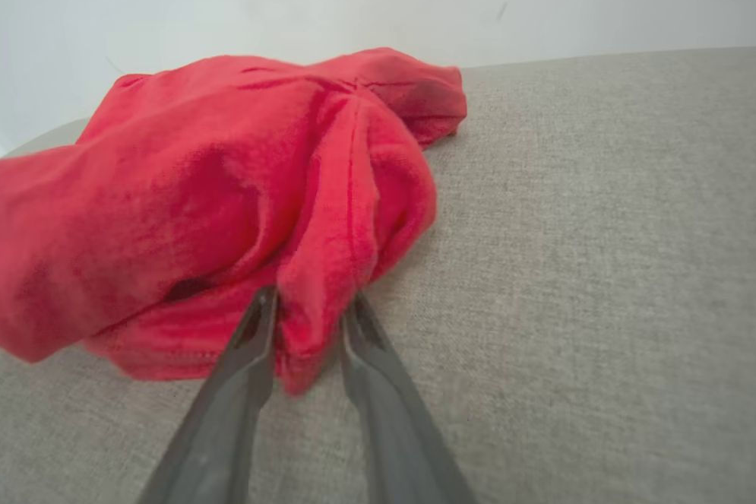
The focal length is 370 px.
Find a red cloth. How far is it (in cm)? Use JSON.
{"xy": [238, 182], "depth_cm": 8.8}
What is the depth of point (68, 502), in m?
0.101
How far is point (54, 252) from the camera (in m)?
0.081
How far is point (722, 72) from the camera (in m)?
0.164
